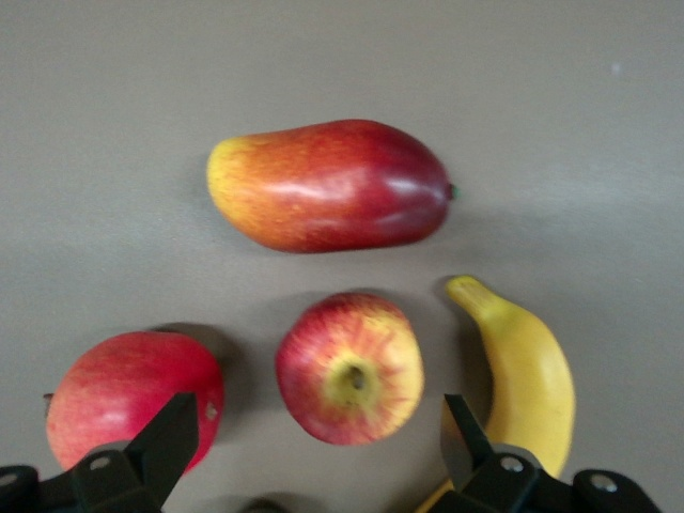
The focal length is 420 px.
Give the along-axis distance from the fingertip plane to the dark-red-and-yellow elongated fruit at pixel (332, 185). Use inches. It's 1.1 in.
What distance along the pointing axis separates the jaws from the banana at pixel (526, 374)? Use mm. About 51 mm, forward only.
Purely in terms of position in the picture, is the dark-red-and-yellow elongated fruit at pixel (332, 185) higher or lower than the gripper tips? The dark-red-and-yellow elongated fruit at pixel (332, 185) is higher in the picture.
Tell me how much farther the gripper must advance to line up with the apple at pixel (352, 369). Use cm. 2.3 cm along the approach axis.
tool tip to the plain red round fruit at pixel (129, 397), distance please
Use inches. The fingertips are 3.3 in from the plain red round fruit at pixel (129, 397).
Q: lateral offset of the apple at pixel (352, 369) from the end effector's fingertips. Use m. For the apple at pixel (352, 369): 0.013 m right.
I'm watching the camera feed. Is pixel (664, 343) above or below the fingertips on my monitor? Pixel (664, 343) appears above the fingertips in the shot.
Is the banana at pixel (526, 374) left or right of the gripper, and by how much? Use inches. It's 4.1 in right.
